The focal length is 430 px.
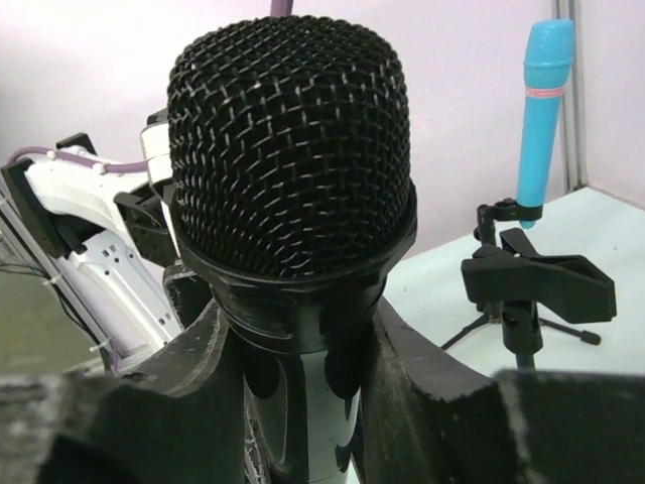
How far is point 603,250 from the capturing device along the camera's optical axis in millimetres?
703

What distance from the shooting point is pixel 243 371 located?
0.359 feet

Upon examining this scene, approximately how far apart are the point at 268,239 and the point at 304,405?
0.05 metres

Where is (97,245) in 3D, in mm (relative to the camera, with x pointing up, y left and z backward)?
(-4, 261, -492)

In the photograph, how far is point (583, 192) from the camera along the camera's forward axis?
34.08 inches

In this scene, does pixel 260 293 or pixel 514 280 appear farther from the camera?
pixel 514 280

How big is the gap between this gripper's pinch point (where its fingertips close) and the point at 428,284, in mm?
651

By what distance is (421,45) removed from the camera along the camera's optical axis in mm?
752

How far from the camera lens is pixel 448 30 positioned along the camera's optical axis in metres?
0.75

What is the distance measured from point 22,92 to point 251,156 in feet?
2.48

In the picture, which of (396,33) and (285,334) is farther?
(396,33)

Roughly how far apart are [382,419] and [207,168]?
64mm

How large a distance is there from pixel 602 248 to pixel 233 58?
2.577ft

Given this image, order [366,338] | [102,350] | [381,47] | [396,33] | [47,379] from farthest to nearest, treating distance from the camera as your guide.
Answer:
[102,350]
[396,33]
[366,338]
[381,47]
[47,379]

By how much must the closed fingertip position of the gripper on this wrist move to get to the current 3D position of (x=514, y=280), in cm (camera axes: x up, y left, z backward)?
(-0.5, -11.7, -10.6)

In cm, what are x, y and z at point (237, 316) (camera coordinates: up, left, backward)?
(-1.7, 1.9, -9.7)

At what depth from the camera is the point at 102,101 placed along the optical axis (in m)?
0.68

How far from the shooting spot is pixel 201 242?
8.9 cm

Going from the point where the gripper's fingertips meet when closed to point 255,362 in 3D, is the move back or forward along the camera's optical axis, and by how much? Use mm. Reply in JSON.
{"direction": "back", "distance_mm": 41}

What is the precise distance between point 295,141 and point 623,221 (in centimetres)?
85.1

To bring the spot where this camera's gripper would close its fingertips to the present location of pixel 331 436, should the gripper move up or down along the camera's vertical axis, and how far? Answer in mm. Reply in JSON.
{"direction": "down", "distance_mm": 39}

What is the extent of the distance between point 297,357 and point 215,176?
4.8 cm

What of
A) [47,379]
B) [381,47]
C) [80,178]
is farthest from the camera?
[80,178]

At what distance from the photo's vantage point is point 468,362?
0.60 metres

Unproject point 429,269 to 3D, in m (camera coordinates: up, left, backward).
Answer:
(-0.051, -0.197, -0.806)

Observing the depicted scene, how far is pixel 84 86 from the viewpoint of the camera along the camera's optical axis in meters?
0.66
